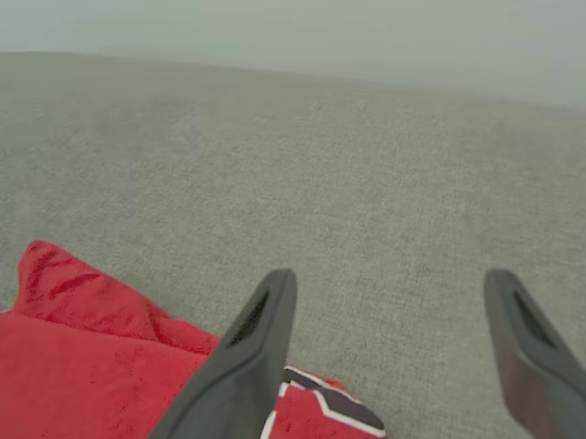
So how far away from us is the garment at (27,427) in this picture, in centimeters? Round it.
Looks like 21 centimeters.
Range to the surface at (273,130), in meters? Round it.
Its depth is about 0.40 meters.
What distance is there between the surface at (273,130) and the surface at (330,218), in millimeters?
123 millimeters
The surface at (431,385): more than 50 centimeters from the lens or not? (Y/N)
N
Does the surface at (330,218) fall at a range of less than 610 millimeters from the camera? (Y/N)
Y
